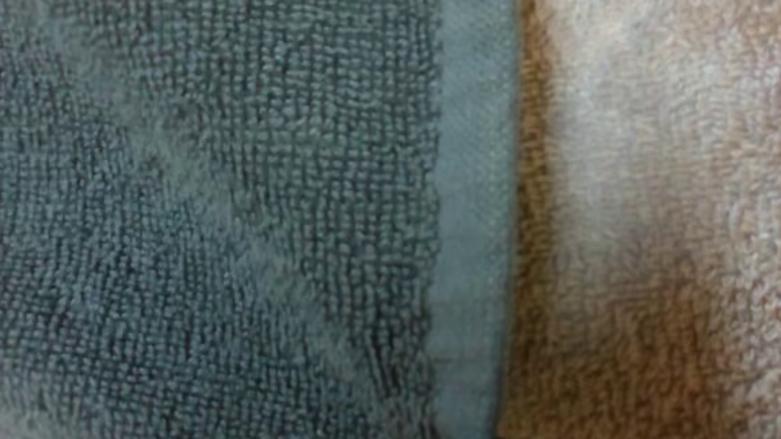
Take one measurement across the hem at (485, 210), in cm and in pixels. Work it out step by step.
Physical size ≈ 1.2 cm
Edge pixels: (439, 209), (512, 211)
Size in pixels = √((512 − 439)² + (211 − 209)²) = 73 px
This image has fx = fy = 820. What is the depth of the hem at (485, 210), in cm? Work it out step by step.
Depth = focal length × physical size ÷ size in pixels = 820 × 1.2 ÷ 73 = 13.5 cm
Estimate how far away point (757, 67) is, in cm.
14.0
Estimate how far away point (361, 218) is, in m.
0.14
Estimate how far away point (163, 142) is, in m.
0.15
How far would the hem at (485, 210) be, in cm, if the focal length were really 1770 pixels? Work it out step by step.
Depth = focal length × physical size ÷ size in pixels = 1770 × 1.2 ÷ 73 = 29.1 cm
